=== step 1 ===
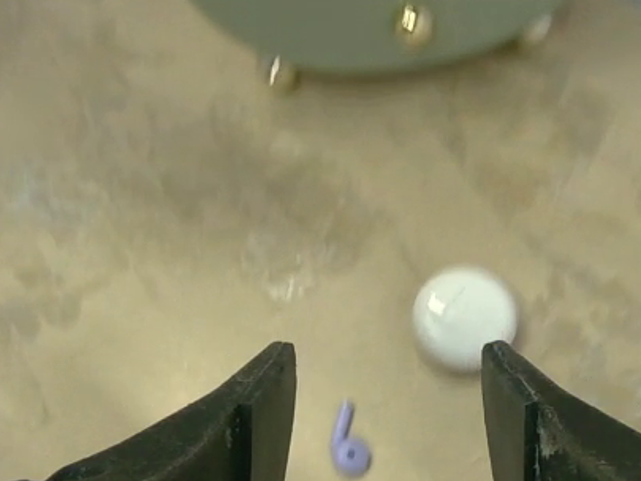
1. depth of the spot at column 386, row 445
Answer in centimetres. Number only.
27.6
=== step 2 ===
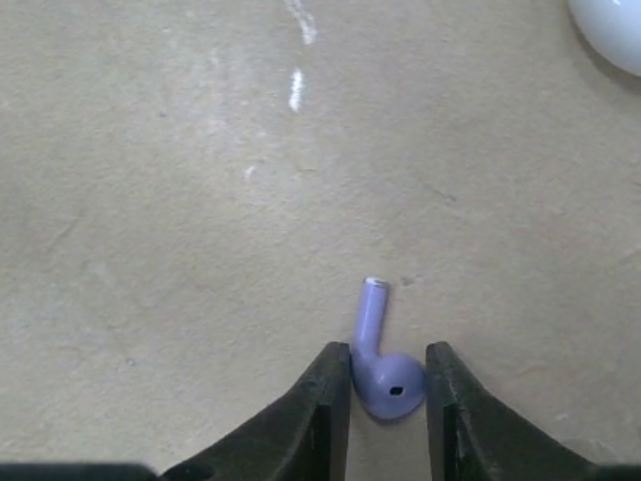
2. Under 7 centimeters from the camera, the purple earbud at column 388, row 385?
no
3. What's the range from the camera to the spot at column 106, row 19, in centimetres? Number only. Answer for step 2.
16.2
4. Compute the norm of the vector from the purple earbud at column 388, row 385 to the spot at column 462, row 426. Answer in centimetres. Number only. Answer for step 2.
5.7
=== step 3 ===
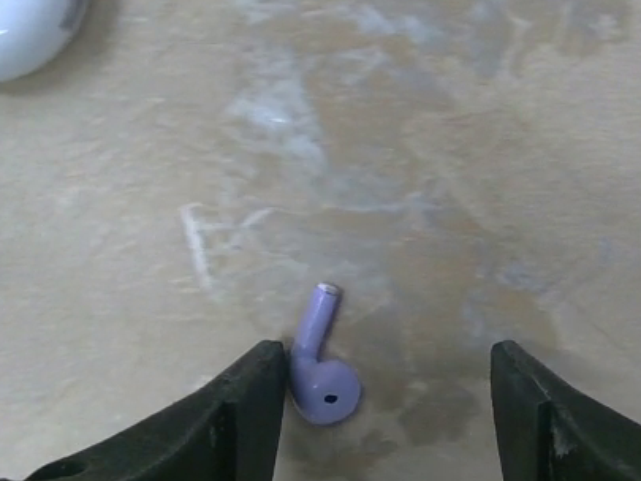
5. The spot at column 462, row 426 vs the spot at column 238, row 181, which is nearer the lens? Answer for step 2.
spot at column 462, row 426
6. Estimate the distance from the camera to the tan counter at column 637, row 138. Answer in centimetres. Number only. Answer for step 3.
15.1
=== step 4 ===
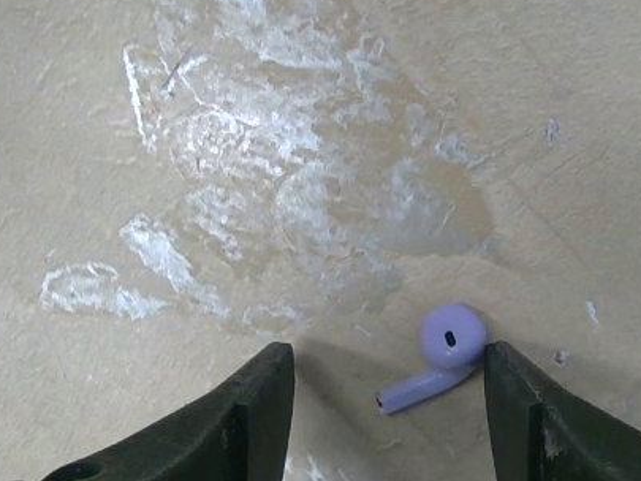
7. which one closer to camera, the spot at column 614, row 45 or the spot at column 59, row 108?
spot at column 614, row 45
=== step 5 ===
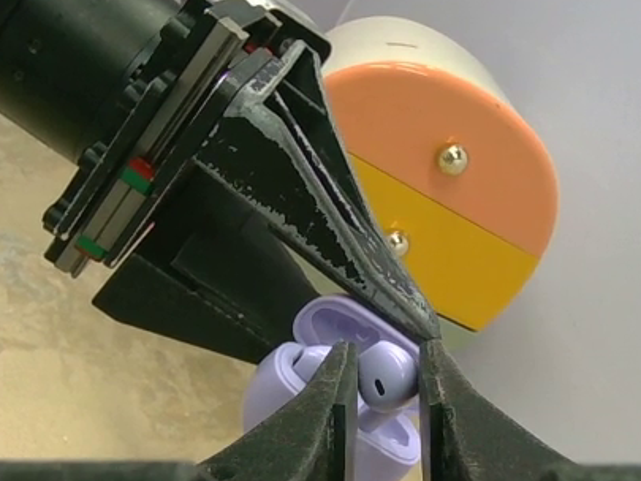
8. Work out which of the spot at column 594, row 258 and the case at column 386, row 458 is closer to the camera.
case at column 386, row 458
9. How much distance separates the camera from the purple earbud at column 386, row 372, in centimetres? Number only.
14.5
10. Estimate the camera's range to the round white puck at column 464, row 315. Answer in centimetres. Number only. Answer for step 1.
28.0
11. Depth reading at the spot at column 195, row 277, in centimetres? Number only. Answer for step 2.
15.8
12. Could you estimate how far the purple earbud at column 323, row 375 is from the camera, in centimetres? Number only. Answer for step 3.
15.1
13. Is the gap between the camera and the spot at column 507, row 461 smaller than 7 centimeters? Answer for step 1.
no
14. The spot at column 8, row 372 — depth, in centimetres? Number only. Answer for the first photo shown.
32.3
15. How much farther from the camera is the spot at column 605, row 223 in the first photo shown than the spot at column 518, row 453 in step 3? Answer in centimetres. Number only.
20.1
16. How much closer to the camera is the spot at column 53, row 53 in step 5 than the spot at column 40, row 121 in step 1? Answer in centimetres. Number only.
23.6
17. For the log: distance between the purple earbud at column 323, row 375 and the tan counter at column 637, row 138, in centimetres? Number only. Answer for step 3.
9.9
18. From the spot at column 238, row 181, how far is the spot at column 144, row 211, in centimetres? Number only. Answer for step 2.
2.4
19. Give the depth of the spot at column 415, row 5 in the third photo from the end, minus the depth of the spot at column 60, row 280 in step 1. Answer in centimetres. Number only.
-19.1
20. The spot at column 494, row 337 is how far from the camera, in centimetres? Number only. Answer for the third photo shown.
15.2
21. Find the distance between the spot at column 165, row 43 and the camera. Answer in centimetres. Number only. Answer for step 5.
15.2
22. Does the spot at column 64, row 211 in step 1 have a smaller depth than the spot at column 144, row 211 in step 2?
no
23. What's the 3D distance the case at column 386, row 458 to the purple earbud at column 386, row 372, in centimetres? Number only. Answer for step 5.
2.6
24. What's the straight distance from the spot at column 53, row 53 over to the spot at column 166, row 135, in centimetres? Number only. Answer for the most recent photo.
4.0
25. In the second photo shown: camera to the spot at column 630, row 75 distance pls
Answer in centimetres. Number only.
14.5
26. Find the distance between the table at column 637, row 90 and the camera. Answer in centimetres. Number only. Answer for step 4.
13.8
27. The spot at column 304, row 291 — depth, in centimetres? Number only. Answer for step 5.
19.1
